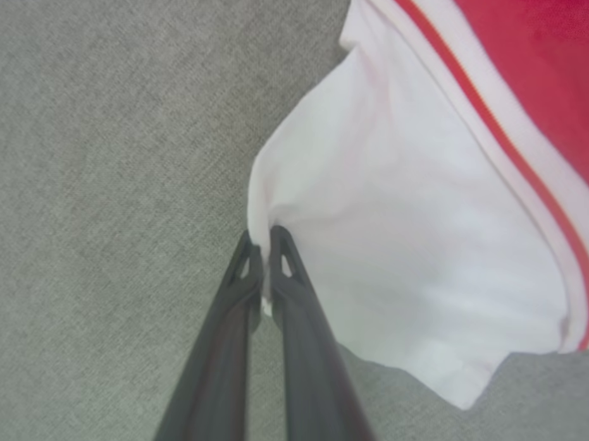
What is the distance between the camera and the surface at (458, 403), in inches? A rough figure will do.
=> 5
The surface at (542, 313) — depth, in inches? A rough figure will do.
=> 4
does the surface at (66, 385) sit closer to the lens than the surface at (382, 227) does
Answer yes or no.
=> no
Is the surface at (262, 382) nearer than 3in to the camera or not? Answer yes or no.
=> no
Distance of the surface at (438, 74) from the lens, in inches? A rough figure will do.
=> 4
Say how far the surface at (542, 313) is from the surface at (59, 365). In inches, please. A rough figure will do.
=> 8
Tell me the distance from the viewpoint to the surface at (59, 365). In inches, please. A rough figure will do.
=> 6
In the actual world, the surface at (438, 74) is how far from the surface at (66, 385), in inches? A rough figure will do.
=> 9
